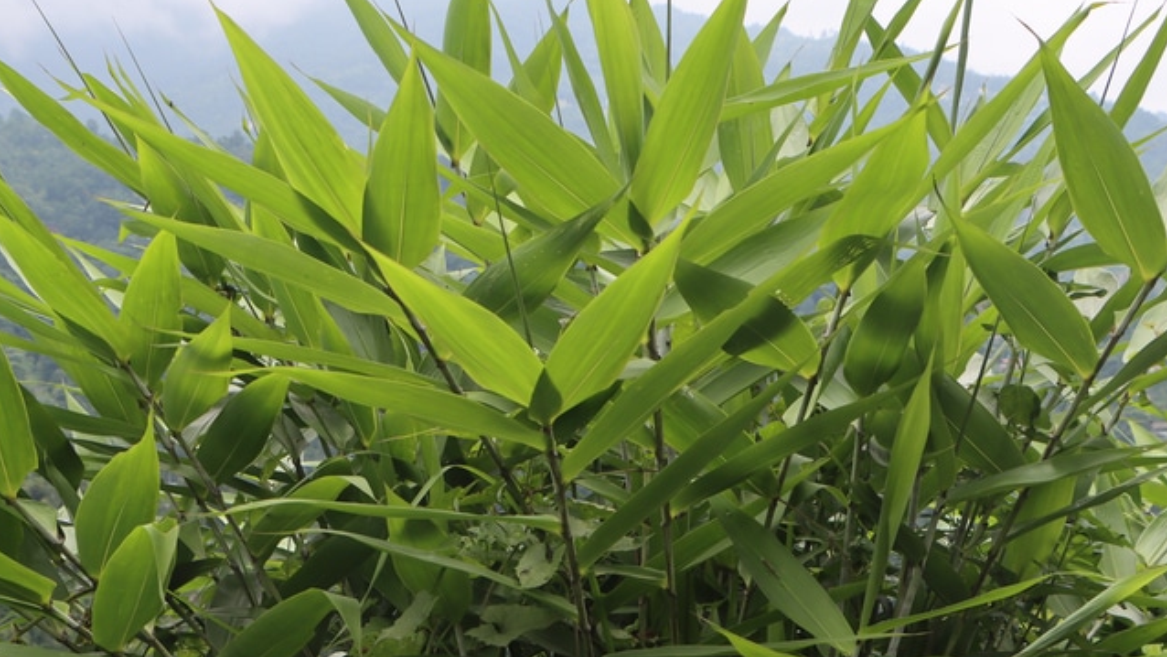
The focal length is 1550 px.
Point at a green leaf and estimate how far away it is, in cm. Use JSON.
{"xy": [275, 266], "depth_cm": 112.4}
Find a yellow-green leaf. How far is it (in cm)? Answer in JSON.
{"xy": [688, 112], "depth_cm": 111.8}
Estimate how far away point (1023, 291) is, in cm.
117.4
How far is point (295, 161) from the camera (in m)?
1.133
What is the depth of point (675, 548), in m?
1.315
